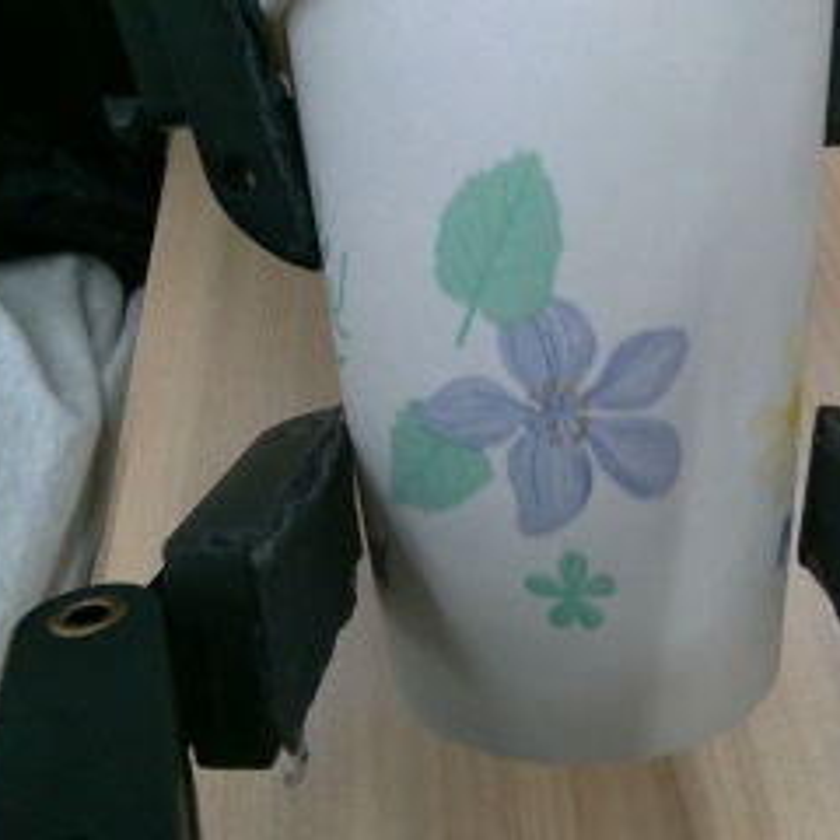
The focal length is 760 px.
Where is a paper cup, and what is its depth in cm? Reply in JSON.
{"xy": [565, 148], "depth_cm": 6.7}
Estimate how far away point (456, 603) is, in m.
0.086
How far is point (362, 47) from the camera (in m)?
0.070
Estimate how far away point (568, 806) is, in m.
0.155
